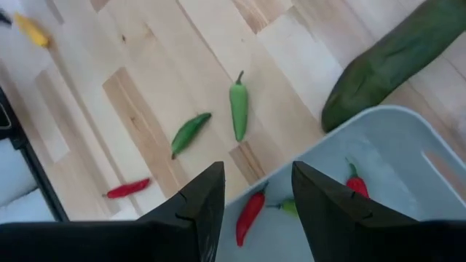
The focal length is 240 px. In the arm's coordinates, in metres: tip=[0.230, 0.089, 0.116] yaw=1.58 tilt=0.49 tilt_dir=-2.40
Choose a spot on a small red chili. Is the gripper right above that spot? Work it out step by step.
Small red chili: pixel (354, 183)
Spot straight below the gripper: (289, 153)
Error right in the picture ≈ 0.055 m
Error up in the picture ≈ -0.023 m
Picture right, in the arm's axes = (cos(yaw), sin(yaw)) = (cos(1.58), sin(1.58)) = (-0.009, 1.000)
Picture up, in the arm's axes = (-sin(yaw), cos(yaw)) = (-1.000, -0.009)
Move = error right × picture right + error up × picture up = 0.055 × (-0.009, 1.000) + (-0.023) × (-1.000, -0.009) = (0.023, 0.055) m
New position = tip + move = (0.230, 0.089) + (0.023, 0.055) = (0.253, 0.144) m
Distance to move = √(0.023² + 0.055²) = 0.060 m
Lined up (within 0.02 m)? 0.060 ≥ 0.02, so no
